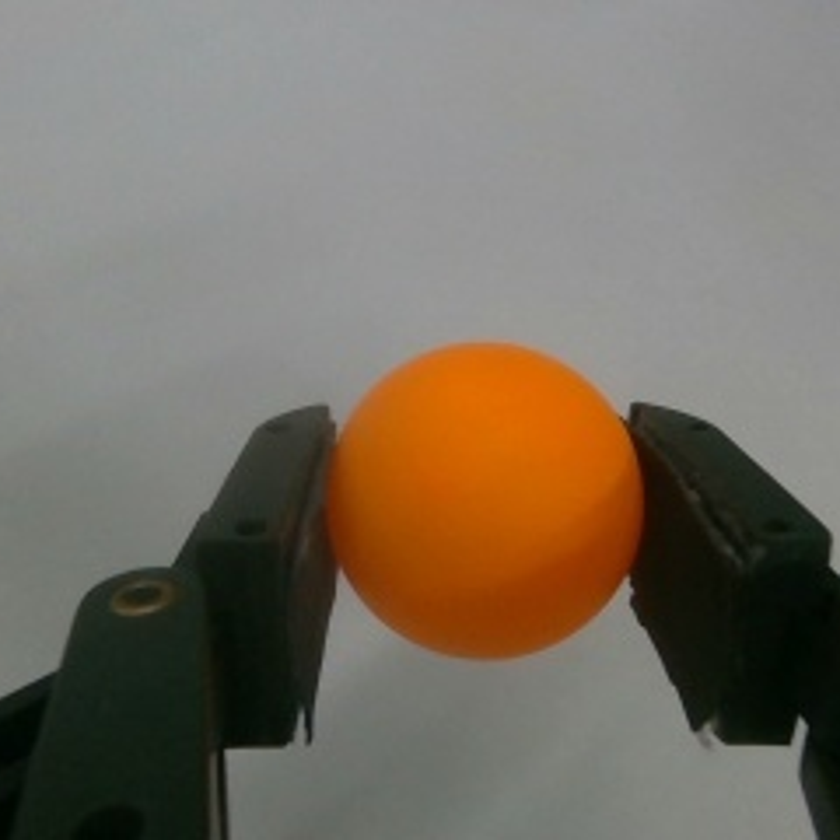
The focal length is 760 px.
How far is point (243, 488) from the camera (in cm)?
8.3
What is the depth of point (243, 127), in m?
0.255
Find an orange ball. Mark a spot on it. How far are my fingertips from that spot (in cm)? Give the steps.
Where the fingertips would meet: pixel (471, 470), depth ≈ 11.4 cm
Orange ball: pixel (484, 484), depth ≈ 7.0 cm
Forward = object depth - fingertip depth = 7.0 - 11.4 = -4.4 cm
Right of the fingertips ≈ -0.2 cm
Down from the fingertips ≈ -0.2 cm
Distance = √(forward² + right² + down²) = √((-4.4)² + (-0.2)² + (-0.2)²) = 4.4 cm
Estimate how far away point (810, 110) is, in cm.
36.0
